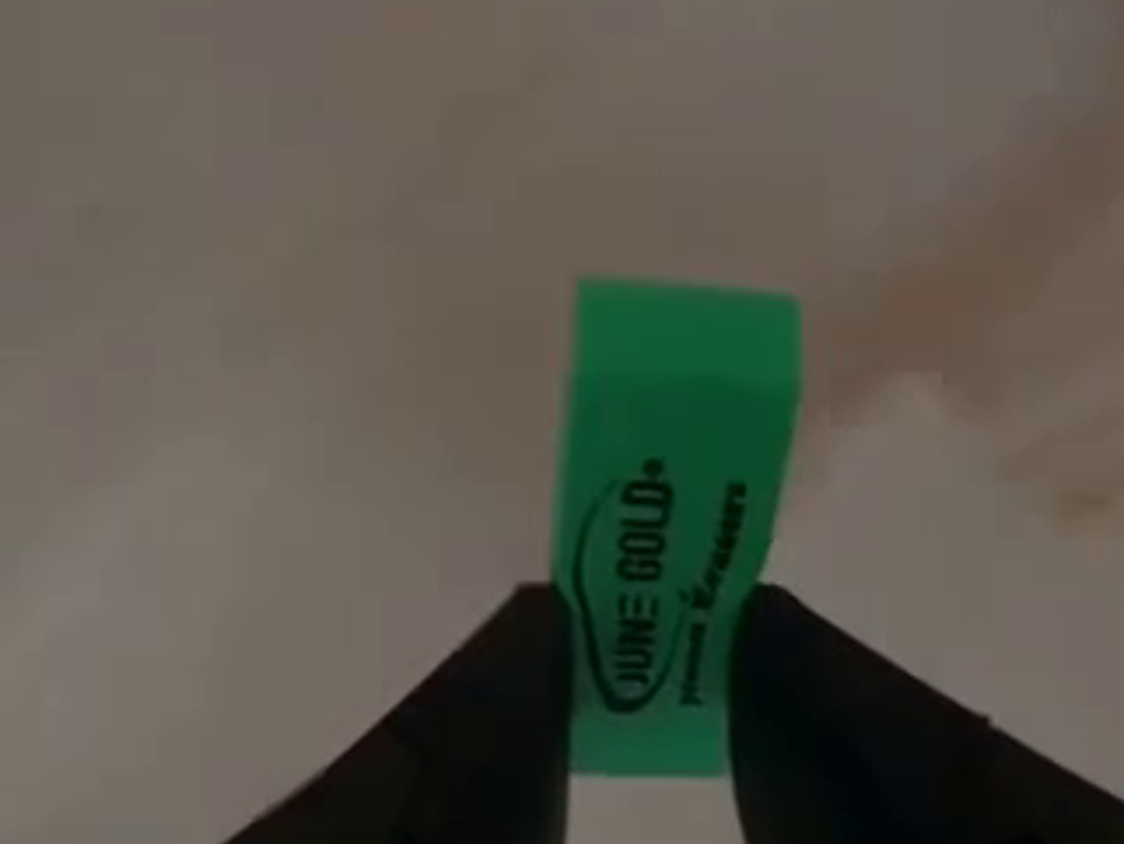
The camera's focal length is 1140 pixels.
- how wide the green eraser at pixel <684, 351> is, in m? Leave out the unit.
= 0.018
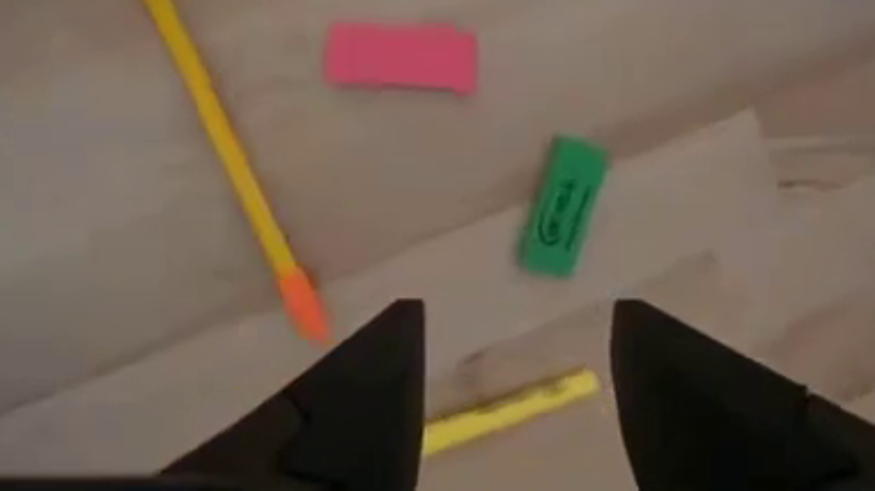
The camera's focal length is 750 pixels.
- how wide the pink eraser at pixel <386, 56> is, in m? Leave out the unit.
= 0.020
